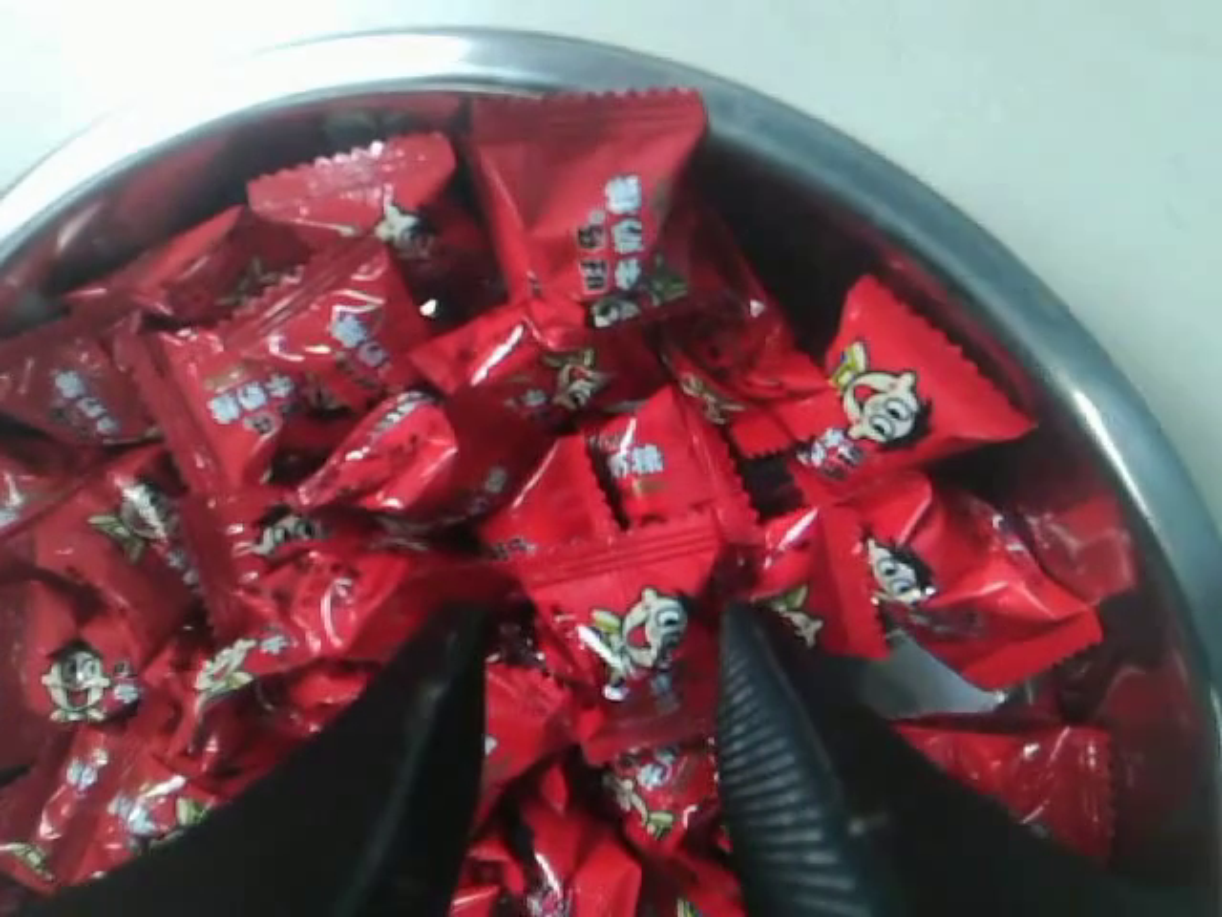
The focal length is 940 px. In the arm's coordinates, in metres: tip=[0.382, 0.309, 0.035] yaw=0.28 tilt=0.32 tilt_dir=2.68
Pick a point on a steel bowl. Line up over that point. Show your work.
Steel bowl: at (816, 205)
Where the gripper would land: (628, 625)
Gap right in the image ≈ 0.023 m
Gap up in the image ≈ 0.060 m
Image right, in the arm's axes = (cos(yaw), sin(yaw)) = (cos(0.28), sin(0.28)) = (0.961, 0.276)
Image up, in the arm's axes = (-sin(yaw), cos(yaw)) = (-0.276, 0.961)
Move = gap right × image right + gap up × image up = 0.023 × (0.961, 0.276) + 0.060 × (-0.276, 0.961) = (0.006, 0.064) m
Target = tip + move = (0.382, 0.309) + (0.006, 0.064) = (0.388, 0.373) m
Length of the move = √(0.006² + 0.064²) = 0.064 m
Lined up to begin with (within 0.02 m)? 0.064 ≥ 0.02, so no
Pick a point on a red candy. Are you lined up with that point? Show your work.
Red candy: at (1051, 774)
Where the gripper would land: (628, 625)
Gap right in the image ≈ 0.062 m
Gap up in the image ≈ -0.023 m
Image right, in the arm's axes = (cos(yaw), sin(yaw)) = (cos(0.28), sin(0.28)) = (0.961, 0.276)
Image up, in the arm's axes = (-sin(yaw), cos(yaw)) = (-0.276, 0.961)
Move = gap right × image right + gap up × image up = 0.062 × (0.961, 0.276) + (-0.023) × (-0.276, 0.961) = (0.066, -0.005) m
Target = tip + move = (0.382, 0.309) + (0.066, -0.005) = (0.448, 0.304) m
Length of the move = √(0.066² + (-0.005)²) = 0.066 m
Lined up (within 0.02 m)? 0.066 ≥ 0.02, so no
